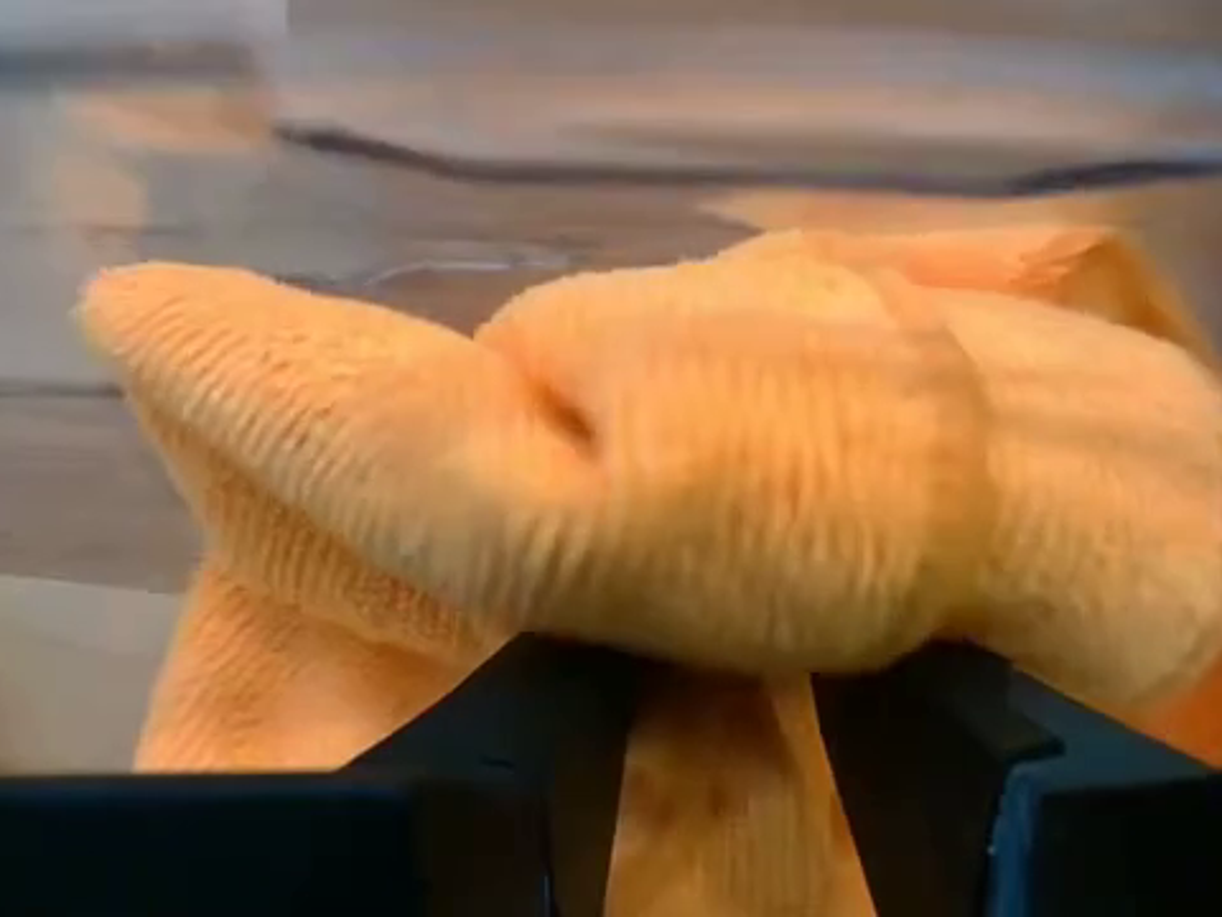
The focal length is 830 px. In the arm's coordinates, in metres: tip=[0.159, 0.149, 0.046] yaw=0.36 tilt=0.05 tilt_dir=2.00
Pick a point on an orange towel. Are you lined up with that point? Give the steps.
Orange towel: pixel (711, 459)
Going straight down, the gripper lands at: (704, 468)
Error right in the image ~ -0.004 m
Error up in the image ~ 0.028 m
Image right, in the arm's axes = (cos(yaw), sin(yaw)) = (cos(0.36), sin(0.36)) = (0.936, 0.352)
Image up, in the arm's axes = (-sin(yaw), cos(yaw)) = (-0.352, 0.936)
Move = error right * image right + error up * image up = -0.004 * (0.936, 0.352) + 0.028 * (-0.352, 0.936) = (-0.014, 0.025) m
Goal = tip + move = (0.159, 0.149) + (-0.014, 0.025) = (0.145, 0.174) m
Length of the move = sqrt((-0.014)**2 + 0.025**2) = 0.029 m
Lined up (within 0.02 m)? 0.029 >= 0.02, so no
